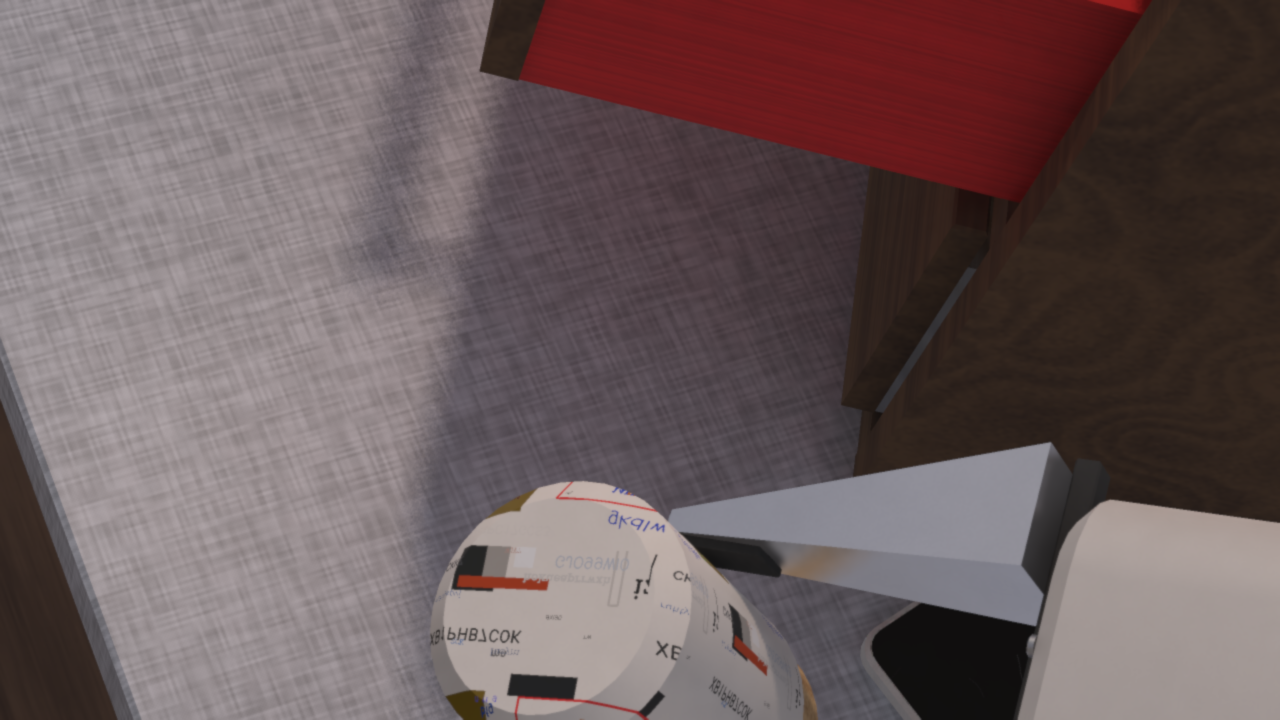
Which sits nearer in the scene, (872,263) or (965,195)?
(965,195)

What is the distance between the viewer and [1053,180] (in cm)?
85.1

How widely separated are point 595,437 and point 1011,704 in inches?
6.64

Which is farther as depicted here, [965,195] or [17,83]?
[17,83]

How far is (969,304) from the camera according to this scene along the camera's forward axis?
0.918 m

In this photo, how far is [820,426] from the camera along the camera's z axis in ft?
3.406

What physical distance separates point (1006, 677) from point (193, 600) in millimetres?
275

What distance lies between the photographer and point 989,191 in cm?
89.9

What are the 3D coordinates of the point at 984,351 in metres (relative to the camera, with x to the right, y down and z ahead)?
(0.109, -0.003, 0.930)

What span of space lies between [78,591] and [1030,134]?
1.134 feet

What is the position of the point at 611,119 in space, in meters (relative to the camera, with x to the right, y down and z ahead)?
(-0.010, -0.088, 1.079)

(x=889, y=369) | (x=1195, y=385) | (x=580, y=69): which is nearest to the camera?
(x=580, y=69)

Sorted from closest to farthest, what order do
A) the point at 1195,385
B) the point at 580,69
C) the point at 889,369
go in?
the point at 580,69
the point at 1195,385
the point at 889,369

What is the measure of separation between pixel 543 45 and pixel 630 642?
298mm

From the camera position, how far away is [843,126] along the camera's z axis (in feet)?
2.887

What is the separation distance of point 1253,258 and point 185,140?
1.261 feet

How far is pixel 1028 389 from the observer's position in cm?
94.7

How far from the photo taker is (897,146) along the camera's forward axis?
88.5 centimetres

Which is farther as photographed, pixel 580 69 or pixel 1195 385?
pixel 1195 385

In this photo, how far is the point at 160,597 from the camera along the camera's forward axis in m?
0.954

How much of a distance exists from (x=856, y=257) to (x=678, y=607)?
474 millimetres

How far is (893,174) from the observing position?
3.364 ft

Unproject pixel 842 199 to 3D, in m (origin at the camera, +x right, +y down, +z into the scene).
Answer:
(0.075, -0.059, 1.085)
